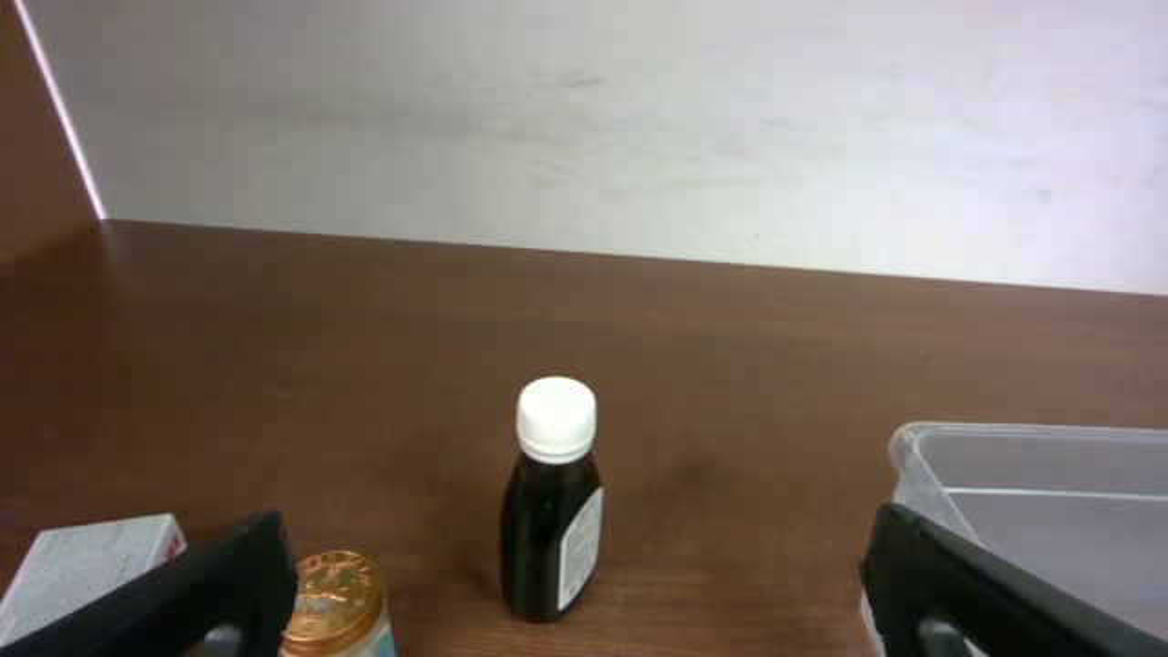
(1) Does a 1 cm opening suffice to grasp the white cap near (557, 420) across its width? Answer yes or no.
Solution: no
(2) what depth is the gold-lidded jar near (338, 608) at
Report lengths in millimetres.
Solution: 209 mm
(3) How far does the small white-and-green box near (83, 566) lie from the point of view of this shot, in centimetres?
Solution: 24.0 cm
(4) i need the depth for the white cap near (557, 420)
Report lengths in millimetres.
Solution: 216 mm
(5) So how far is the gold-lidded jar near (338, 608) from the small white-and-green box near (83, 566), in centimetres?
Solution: 12.2 cm
